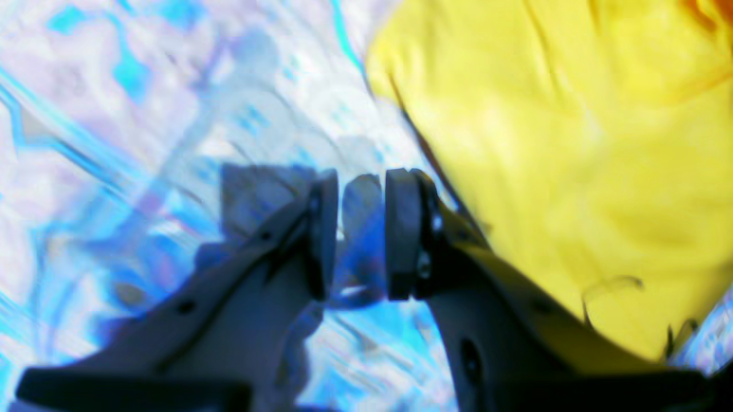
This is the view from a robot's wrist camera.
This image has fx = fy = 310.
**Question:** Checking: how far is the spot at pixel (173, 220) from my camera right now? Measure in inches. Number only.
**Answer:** 5.0

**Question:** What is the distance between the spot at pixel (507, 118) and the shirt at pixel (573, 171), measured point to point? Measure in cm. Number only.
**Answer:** 4.8

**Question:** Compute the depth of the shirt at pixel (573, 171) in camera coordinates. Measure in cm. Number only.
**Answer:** 16.2

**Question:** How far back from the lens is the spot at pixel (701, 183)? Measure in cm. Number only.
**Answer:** 17.2

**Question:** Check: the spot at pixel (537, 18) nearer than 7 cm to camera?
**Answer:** no

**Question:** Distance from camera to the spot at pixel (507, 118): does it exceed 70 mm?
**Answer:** yes

